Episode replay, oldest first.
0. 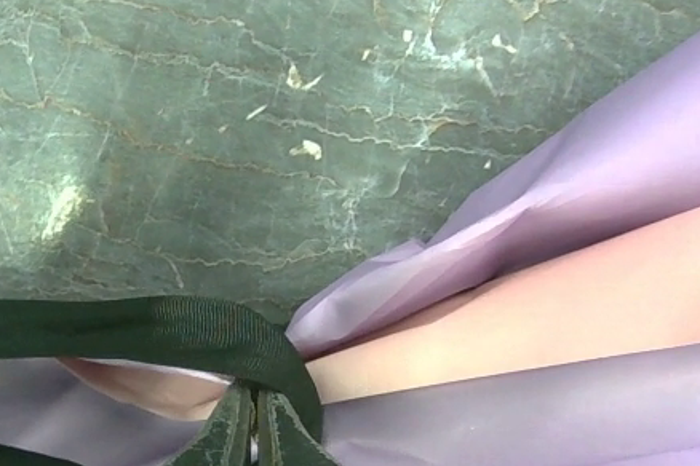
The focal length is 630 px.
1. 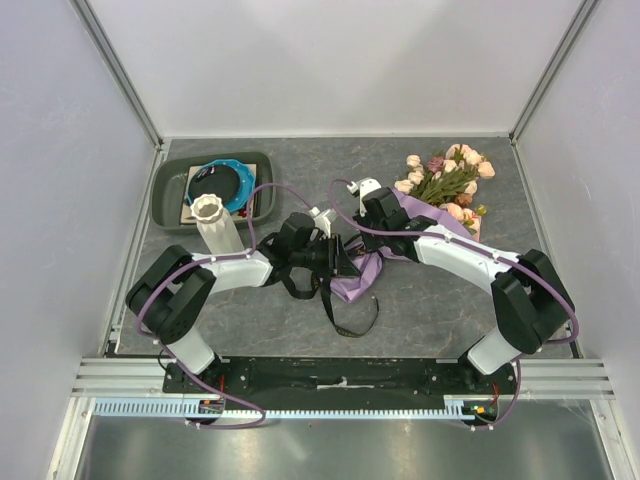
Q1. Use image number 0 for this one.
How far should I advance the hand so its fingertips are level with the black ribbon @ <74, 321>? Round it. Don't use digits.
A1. four centimetres

